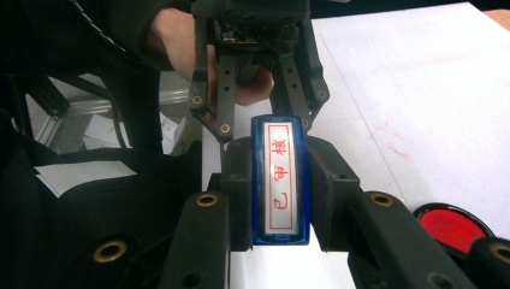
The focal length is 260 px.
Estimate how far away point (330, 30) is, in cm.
44.4
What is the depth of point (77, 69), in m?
0.292
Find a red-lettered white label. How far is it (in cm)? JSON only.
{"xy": [278, 137], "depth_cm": 9.7}
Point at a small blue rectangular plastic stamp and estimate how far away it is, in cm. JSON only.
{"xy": [280, 183], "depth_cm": 9.0}
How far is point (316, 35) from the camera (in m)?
0.438
